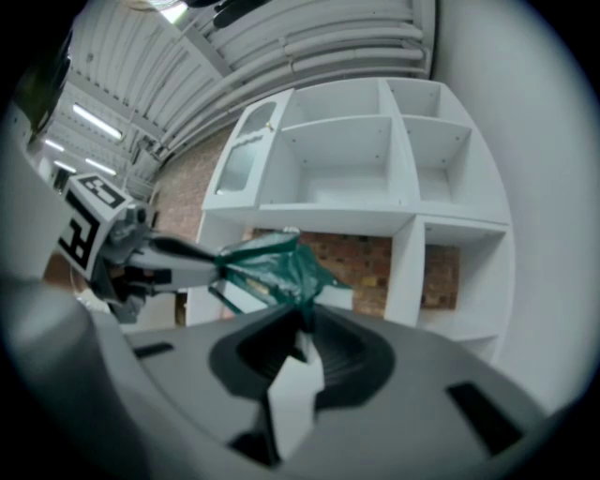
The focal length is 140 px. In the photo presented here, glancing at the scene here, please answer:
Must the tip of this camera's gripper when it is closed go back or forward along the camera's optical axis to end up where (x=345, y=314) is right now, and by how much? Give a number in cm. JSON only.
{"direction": "back", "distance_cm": 2.0}

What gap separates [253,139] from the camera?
1.570 feet

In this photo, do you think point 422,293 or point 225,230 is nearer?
point 422,293

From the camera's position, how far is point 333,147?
49.9 centimetres

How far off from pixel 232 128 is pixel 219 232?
1.406 m

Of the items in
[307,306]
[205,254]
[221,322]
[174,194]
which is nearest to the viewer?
[221,322]

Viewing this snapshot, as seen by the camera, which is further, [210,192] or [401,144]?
[210,192]

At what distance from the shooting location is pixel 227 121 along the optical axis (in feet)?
4.283

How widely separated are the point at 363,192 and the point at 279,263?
525 millimetres

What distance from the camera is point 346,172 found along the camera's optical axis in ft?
1.917

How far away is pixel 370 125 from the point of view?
36.1cm

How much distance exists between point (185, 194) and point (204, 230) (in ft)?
4.156

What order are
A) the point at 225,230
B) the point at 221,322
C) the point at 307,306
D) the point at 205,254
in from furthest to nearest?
1. the point at 225,230
2. the point at 205,254
3. the point at 307,306
4. the point at 221,322

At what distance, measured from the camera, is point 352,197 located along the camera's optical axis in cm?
55.5

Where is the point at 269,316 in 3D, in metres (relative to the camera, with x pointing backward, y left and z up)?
(-0.086, 0.022, -0.053)

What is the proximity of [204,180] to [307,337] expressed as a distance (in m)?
1.538

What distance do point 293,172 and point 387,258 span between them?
534 mm

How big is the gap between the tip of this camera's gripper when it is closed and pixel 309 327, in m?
0.027

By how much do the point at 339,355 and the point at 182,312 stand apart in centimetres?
134.9

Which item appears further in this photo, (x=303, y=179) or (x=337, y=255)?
(x=303, y=179)

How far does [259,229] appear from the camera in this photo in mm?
767

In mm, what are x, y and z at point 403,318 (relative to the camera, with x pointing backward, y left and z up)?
(-257, -228, -185)

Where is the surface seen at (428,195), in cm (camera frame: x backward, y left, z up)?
(-44.0, -49.7, 16.4)

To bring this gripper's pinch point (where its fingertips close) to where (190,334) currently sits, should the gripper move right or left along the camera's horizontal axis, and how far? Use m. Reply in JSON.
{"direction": "left", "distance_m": 0.046}

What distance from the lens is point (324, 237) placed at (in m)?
0.631

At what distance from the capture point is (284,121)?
46.7cm

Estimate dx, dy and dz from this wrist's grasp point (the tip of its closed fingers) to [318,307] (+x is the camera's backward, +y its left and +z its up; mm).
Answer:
(6, -18, 0)
